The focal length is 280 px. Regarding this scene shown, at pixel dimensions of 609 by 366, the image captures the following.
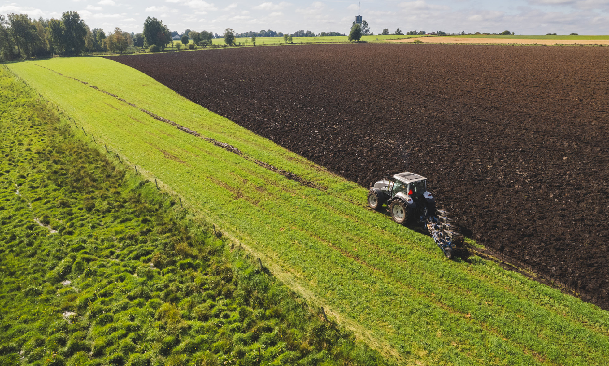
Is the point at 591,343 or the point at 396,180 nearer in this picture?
the point at 591,343

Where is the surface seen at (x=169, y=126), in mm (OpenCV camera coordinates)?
(-13825, -5772, 28744)

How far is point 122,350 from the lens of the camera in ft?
28.5

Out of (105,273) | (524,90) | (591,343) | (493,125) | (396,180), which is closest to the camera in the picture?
(591,343)

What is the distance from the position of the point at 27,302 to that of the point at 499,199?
22.1 m

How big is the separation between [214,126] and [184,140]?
14.7ft

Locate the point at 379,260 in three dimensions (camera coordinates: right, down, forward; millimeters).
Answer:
(3368, 3476, 12521)

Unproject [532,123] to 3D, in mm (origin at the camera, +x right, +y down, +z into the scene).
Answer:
(20275, -5243, 24855)

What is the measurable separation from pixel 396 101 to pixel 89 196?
30.8 meters

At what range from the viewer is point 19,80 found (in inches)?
2051

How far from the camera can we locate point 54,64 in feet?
250

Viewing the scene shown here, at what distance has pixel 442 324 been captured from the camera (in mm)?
9805

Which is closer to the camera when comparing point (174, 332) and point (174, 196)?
point (174, 332)

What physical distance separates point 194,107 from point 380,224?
98.5ft

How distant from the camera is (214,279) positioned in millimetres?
11424

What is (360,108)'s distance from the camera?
31545 millimetres

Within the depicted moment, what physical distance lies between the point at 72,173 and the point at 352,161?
19.7m

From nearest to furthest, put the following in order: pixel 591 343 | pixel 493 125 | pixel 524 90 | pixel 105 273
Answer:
pixel 591 343
pixel 105 273
pixel 493 125
pixel 524 90

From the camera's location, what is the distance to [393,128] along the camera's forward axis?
85.0 ft

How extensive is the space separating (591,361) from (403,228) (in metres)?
7.62

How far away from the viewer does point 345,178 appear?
1951 centimetres

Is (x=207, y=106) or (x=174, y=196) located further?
(x=207, y=106)

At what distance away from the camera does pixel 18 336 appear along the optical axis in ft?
28.7
